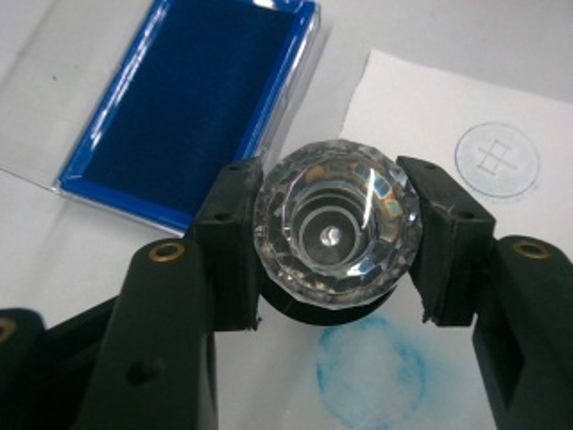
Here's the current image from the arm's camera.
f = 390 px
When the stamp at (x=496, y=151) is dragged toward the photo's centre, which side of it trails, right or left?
right
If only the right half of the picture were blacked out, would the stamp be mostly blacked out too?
yes
